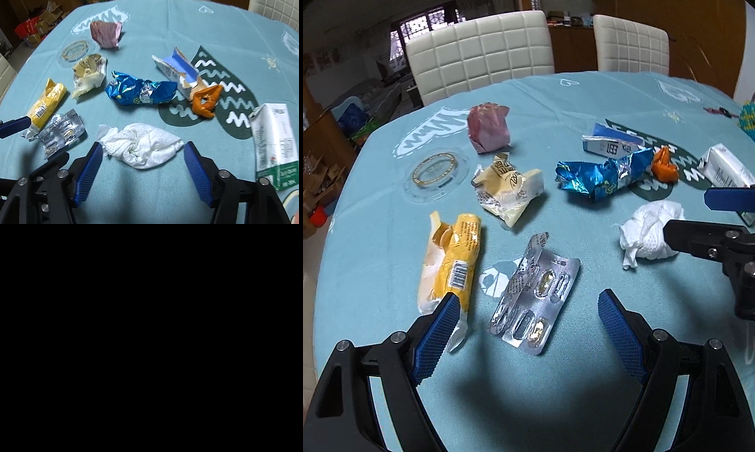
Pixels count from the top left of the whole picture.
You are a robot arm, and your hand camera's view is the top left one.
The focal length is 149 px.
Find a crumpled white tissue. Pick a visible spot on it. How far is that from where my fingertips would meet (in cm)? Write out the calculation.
Where the fingertips would meet: at (143, 149), depth: about 12.9 cm
Crumpled white tissue: at (143, 147), depth: about 14.1 cm
Ahead = object depth - fingertip depth = 14.1 - 12.9 = 1.2 cm
Right of the fingertips: about 0.0 cm
Down from the fingertips: about 0.1 cm
Straight-line distance = sqrt(ahead^2 + right^2 + down^2) = sqrt(1.2^2 + 0.0^2 + 0.1^2) = 1.2 cm
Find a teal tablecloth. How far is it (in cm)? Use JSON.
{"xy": [143, 26], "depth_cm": 29.2}
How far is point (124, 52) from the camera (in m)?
0.251
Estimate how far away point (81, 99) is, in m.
0.209
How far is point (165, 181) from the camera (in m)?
0.142
